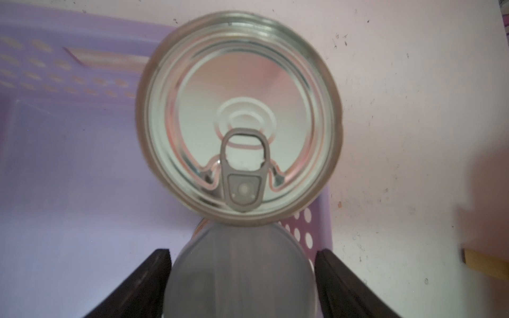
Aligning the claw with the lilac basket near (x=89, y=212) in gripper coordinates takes 138mm left and 21mm down.
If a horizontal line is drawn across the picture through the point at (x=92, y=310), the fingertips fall above it.
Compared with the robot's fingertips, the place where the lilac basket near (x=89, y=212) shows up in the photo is higher.
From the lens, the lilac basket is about 156mm away.
